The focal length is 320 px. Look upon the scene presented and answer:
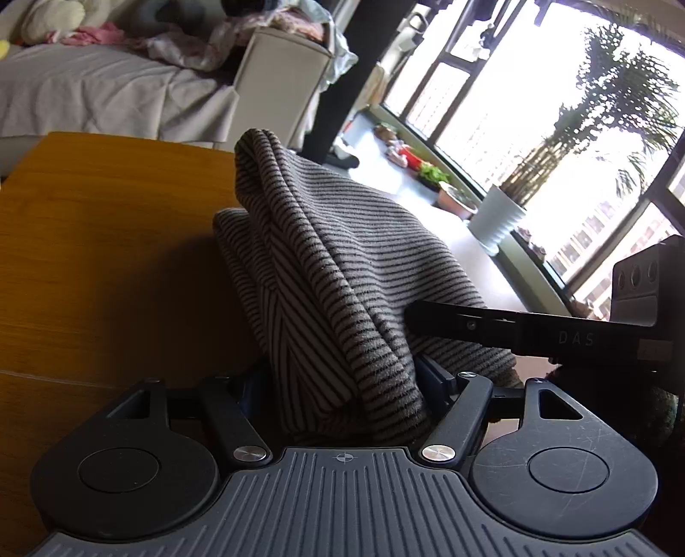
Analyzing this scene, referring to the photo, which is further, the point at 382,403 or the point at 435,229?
the point at 435,229

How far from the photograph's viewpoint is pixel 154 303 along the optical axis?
0.157 meters

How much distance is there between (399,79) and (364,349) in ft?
14.376

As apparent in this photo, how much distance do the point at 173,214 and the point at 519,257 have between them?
222.5cm

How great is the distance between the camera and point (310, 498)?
0.050m

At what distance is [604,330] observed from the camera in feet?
0.353

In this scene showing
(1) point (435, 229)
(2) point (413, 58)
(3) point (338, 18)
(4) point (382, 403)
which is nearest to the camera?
(4) point (382, 403)

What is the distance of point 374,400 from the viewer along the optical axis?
106mm

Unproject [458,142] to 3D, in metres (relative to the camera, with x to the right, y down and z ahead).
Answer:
(1.096, -1.343, 2.697)

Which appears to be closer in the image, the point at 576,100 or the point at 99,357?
the point at 99,357

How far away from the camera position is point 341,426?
0.113m

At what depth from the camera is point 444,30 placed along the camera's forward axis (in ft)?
8.981

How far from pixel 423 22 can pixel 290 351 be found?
2096mm

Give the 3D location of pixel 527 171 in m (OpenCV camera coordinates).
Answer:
(1.180, -0.713, 1.711)

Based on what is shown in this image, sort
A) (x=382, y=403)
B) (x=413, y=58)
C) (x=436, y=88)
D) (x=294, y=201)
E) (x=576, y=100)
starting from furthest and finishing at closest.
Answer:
(x=413, y=58) > (x=436, y=88) > (x=576, y=100) > (x=294, y=201) > (x=382, y=403)

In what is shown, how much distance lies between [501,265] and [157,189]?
212.5 centimetres

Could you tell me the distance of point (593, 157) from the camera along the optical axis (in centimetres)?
141.7

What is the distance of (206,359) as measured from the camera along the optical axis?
0.498 ft

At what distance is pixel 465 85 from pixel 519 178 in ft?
4.928

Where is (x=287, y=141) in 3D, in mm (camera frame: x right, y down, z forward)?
(-178, -450, 935)

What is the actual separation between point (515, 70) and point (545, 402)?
10.049ft

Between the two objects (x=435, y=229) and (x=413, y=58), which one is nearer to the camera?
(x=435, y=229)

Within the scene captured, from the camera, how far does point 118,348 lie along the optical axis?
0.423 ft
